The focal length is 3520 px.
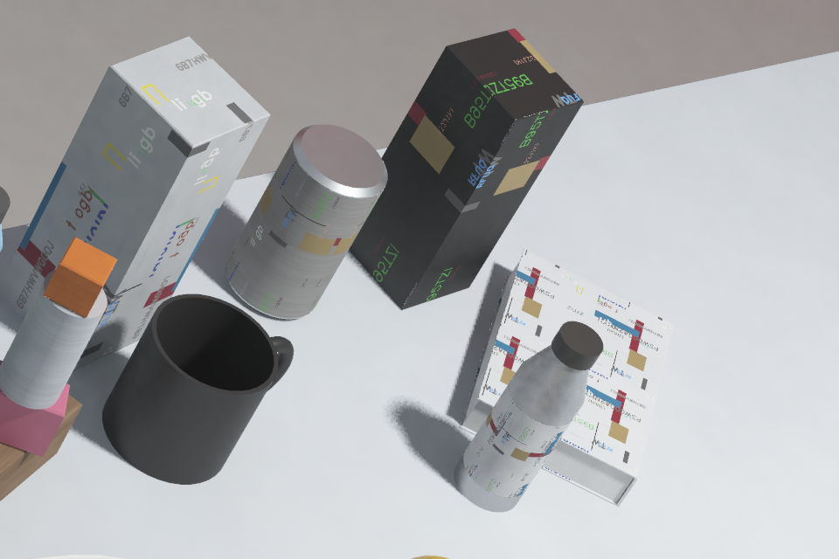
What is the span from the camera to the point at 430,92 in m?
2.302

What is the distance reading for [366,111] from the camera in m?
3.782

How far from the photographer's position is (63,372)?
2004 mm

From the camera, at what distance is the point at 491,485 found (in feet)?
7.360

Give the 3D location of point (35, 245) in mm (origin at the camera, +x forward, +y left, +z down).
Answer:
(2169, 237, -21)

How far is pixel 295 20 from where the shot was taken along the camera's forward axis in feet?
12.617

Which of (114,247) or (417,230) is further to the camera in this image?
(417,230)

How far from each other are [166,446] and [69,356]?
0.153 meters

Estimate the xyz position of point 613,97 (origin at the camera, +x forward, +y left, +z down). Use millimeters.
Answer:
(4005, -220, -208)

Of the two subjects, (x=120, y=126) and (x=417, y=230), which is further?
(x=417, y=230)

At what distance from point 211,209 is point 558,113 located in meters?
0.265

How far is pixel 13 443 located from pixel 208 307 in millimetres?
178

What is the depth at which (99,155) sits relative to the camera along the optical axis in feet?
6.932

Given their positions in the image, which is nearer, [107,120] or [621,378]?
[107,120]

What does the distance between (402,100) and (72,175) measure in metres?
1.708

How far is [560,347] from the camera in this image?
2184mm

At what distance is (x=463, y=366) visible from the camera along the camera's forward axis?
92.55 inches
